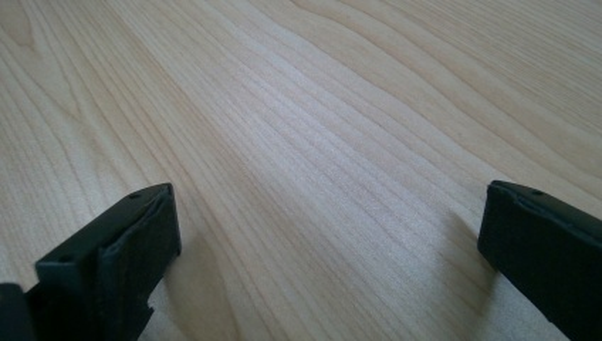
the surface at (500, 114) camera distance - 11.9 centimeters
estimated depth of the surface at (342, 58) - 13.2 centimeters
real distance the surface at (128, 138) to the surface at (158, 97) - 2.1 centimeters
